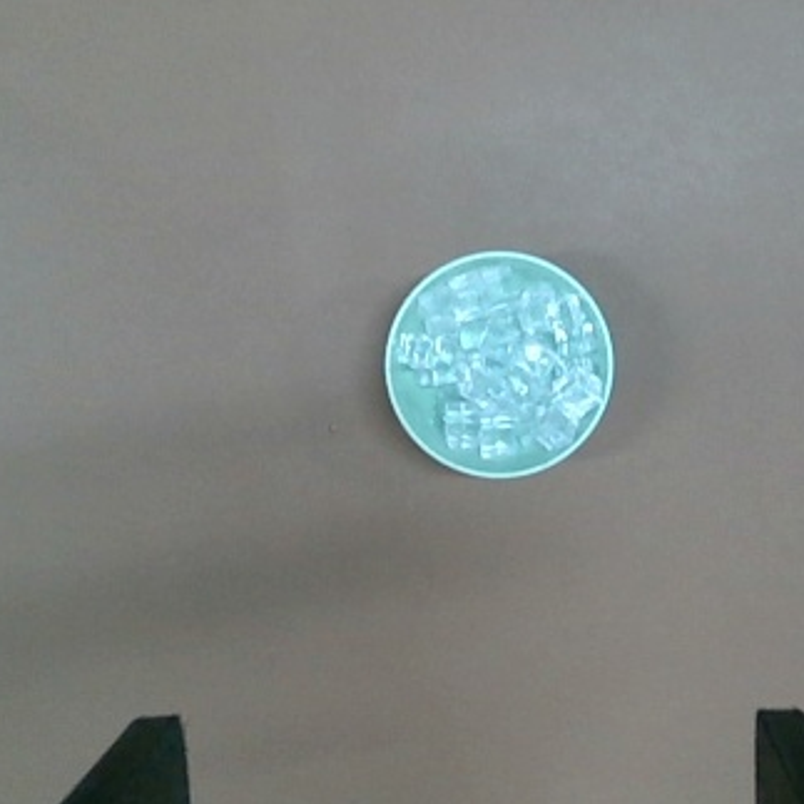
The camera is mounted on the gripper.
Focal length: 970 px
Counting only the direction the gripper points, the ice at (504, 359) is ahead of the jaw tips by 43 centimetres.
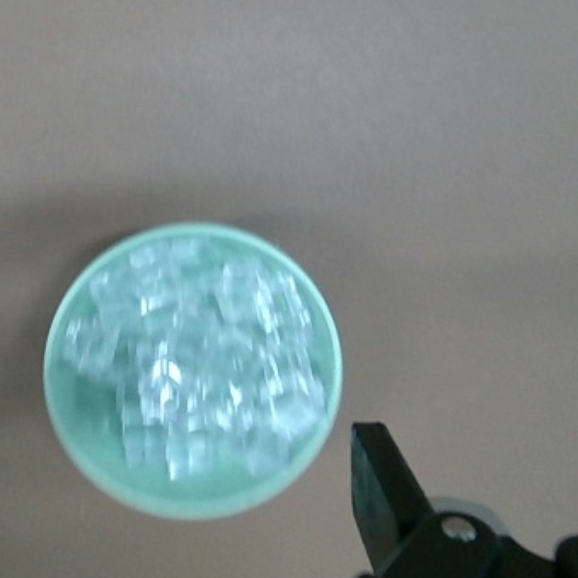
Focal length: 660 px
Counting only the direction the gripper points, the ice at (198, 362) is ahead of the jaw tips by 15 centimetres.
